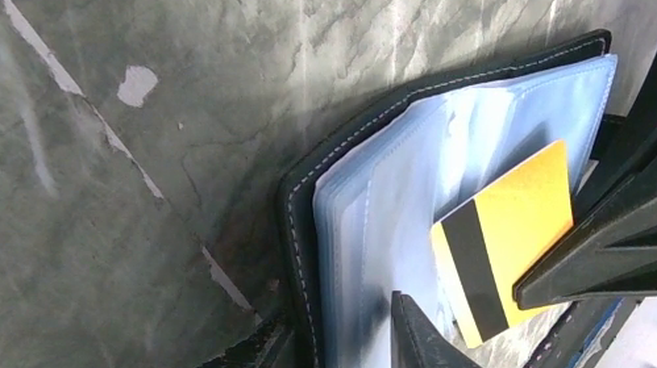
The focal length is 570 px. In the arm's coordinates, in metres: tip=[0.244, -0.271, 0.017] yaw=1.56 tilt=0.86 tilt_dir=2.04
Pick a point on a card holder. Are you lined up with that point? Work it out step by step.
Card holder: pixel (589, 47)
Going straight down, the gripper lands at: (349, 302)
Offset right in the picture ≈ 0.118 m
Offset up in the picture ≈ 0.047 m
Picture right, in the arm's axes = (cos(yaw), sin(yaw)) = (cos(1.56), sin(1.56)) = (0.011, 1.000)
Picture up, in the arm's axes = (-sin(yaw), cos(yaw)) = (-1.000, 0.011)
Move = offset right * picture right + offset up * picture up = 0.118 * (0.011, 1.000) + 0.047 * (-1.000, 0.011) = (-0.046, 0.119) m
Target = tip + move = (0.244, -0.271) + (-0.046, 0.119) = (0.198, -0.152) m
Length of the move = sqrt((-0.046)^2 + 0.119^2) = 0.128 m
Lined up (within 0.02 m)? 0.128 >= 0.02, so no
